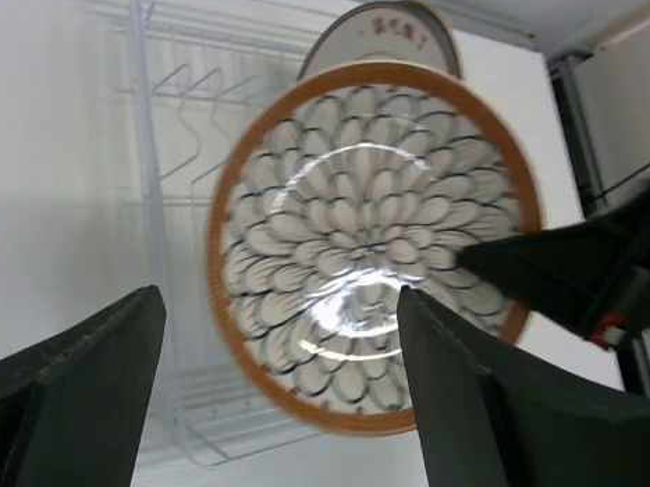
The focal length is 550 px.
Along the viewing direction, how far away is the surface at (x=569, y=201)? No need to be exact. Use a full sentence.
Along the camera's viewing axis, the surface at (x=569, y=201) is 843 mm out.
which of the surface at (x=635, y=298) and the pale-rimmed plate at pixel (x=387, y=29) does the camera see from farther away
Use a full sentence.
In this photo, of the surface at (x=635, y=298) and the pale-rimmed plate at pixel (x=387, y=29), the more distant one is the pale-rimmed plate at pixel (x=387, y=29).
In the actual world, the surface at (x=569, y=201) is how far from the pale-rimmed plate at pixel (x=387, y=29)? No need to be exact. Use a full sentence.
From the surface at (x=569, y=201) to the pale-rimmed plate at pixel (x=387, y=29) it is 482 mm.
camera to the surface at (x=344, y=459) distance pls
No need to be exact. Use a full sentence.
The distance from the camera to the surface at (x=344, y=459) comes out to 529 mm.
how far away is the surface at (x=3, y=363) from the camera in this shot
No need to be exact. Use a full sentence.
The camera sees the surface at (x=3, y=363) at a depth of 90 mm.
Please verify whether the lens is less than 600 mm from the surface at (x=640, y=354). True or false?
False
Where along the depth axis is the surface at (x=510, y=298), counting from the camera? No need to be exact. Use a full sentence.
Along the camera's viewing axis, the surface at (x=510, y=298) is 333 mm out.
